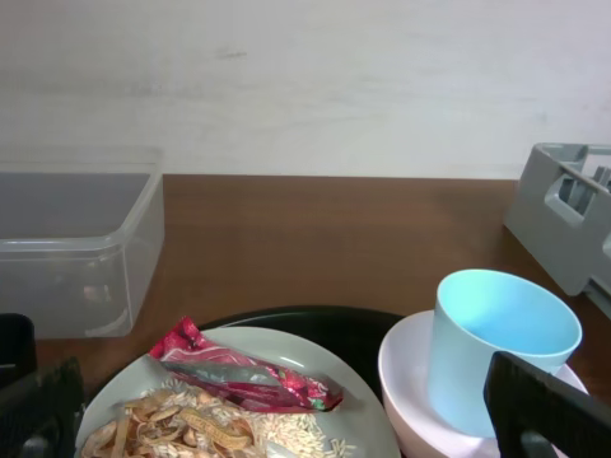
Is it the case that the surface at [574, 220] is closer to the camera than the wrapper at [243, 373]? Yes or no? No
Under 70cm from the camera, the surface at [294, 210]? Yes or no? Yes
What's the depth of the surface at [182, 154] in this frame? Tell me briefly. About 60.2cm.
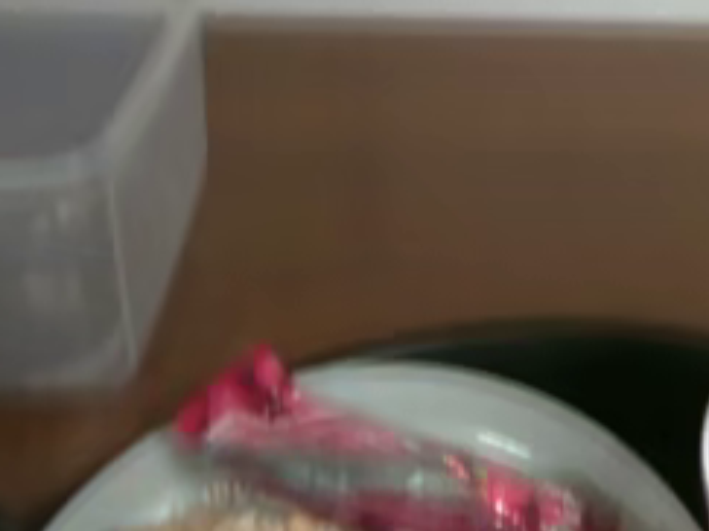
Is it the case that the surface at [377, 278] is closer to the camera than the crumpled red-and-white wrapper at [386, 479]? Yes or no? No
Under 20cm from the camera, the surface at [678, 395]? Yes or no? No
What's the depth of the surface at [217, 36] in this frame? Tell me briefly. About 58.1cm.
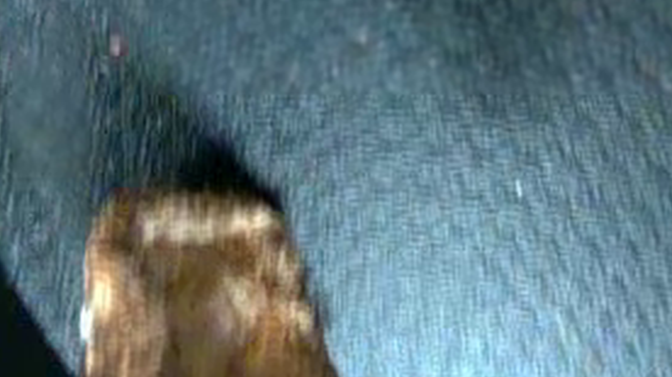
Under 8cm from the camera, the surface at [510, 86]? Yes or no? No
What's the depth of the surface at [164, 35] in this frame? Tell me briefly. About 10.1cm.
